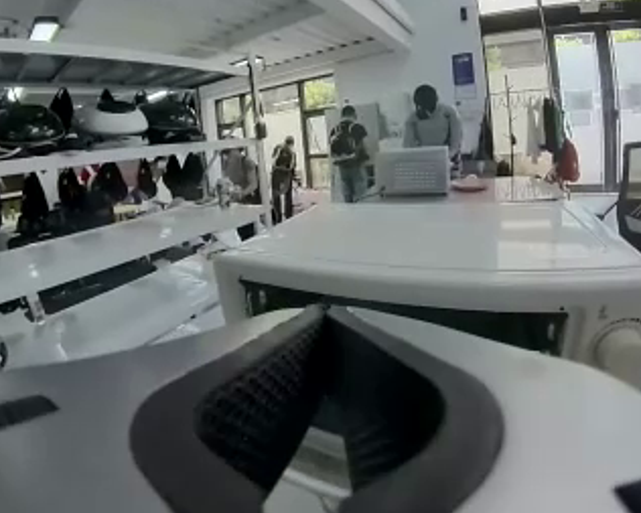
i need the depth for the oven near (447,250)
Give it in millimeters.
The camera is 286mm from the oven near (447,250).
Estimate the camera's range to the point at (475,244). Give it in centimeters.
Maybe 28.8cm.
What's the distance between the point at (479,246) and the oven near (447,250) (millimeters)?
33mm
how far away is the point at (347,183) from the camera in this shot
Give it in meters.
It's about 4.050m away.
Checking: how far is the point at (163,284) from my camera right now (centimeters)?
Maybe 189.7cm.
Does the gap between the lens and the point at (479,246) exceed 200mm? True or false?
True.
